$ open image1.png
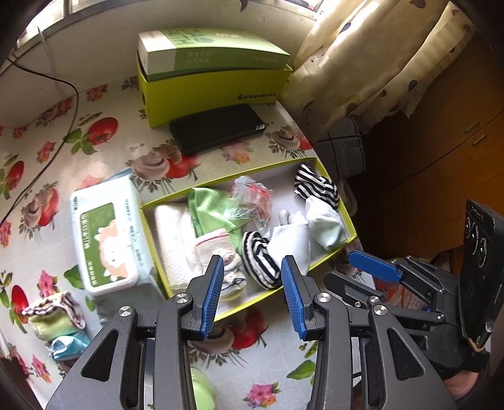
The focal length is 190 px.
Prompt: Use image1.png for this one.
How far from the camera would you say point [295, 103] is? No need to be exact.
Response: 39 centimetres

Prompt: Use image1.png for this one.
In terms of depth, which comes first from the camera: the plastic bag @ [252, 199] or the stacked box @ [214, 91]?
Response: the plastic bag

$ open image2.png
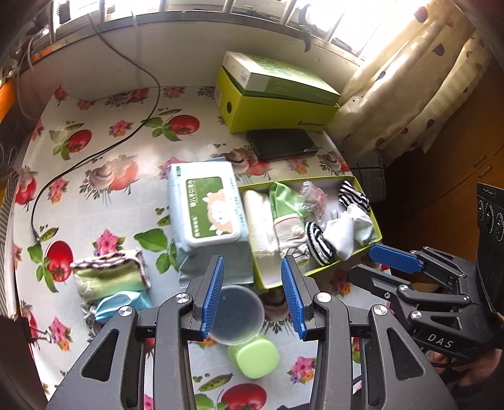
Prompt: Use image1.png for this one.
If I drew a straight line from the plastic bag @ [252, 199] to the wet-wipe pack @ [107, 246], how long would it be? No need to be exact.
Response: 18 centimetres

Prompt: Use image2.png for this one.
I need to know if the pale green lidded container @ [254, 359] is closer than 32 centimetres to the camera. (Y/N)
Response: Y

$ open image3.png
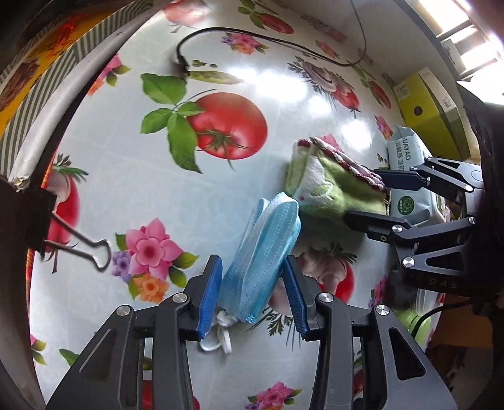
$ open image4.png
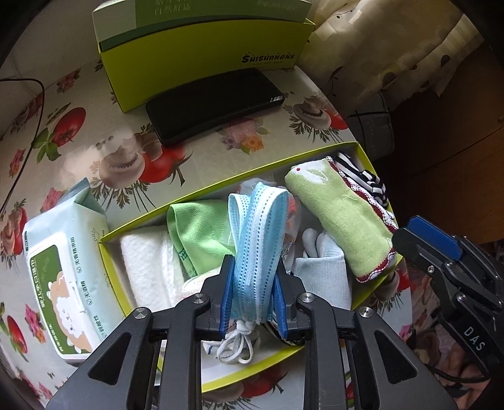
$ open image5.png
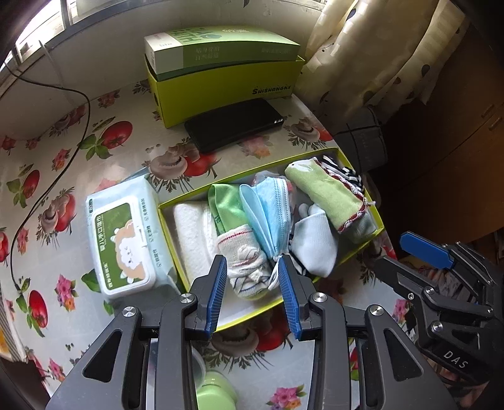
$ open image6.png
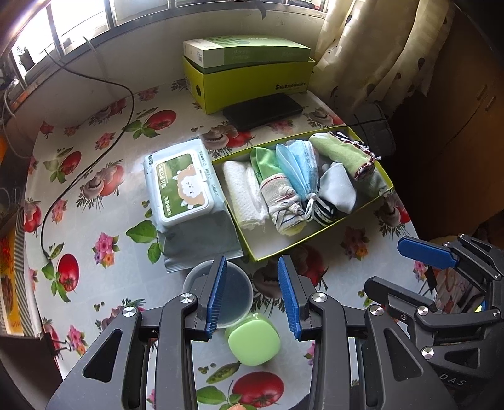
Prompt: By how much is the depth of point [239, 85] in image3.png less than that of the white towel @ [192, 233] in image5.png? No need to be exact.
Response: 5 centimetres

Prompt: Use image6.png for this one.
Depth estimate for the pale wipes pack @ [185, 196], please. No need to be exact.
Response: 21 centimetres

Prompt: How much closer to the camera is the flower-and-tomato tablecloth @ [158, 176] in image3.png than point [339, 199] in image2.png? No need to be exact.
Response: 25 centimetres

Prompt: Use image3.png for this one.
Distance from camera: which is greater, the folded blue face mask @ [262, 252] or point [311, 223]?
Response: point [311, 223]

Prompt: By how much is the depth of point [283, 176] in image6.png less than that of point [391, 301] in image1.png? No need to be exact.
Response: 41 centimetres

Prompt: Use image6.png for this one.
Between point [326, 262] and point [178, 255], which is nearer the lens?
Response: point [178, 255]

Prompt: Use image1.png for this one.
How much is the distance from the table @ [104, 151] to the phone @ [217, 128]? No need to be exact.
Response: 20 centimetres

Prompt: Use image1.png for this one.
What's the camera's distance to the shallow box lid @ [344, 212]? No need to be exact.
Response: 29 centimetres

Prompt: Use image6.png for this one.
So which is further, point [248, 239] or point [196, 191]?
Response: point [248, 239]

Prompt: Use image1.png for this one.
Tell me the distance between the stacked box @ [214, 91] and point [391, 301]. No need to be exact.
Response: 102 centimetres

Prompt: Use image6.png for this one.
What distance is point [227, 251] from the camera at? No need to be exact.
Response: 22 centimetres

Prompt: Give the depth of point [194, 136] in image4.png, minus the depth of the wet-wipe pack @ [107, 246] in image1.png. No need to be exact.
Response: 4 centimetres

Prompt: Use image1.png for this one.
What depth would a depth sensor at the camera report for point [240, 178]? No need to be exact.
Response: 25 centimetres

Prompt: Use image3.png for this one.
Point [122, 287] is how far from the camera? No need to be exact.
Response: 10 centimetres

